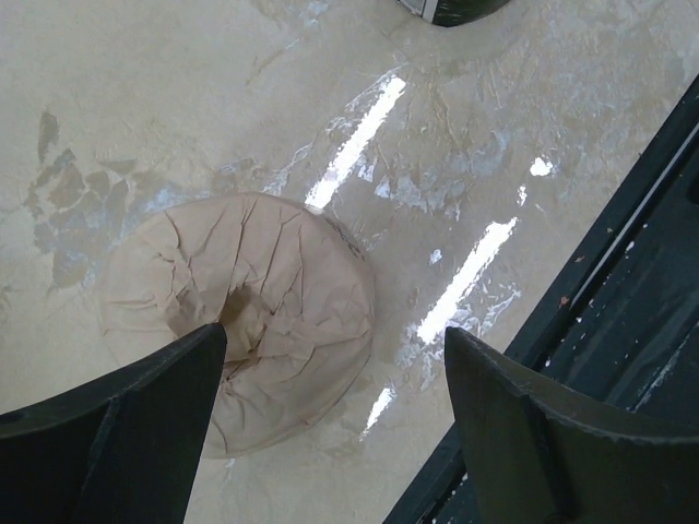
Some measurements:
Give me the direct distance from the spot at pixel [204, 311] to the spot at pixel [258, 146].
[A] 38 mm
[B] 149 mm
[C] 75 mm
B
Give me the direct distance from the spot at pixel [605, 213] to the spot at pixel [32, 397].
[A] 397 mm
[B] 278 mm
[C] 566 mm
A
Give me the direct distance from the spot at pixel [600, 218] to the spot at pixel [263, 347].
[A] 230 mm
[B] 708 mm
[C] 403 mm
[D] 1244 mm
A
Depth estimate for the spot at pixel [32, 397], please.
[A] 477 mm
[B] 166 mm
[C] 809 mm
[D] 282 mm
D
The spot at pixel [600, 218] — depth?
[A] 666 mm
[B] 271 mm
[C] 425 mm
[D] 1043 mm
B
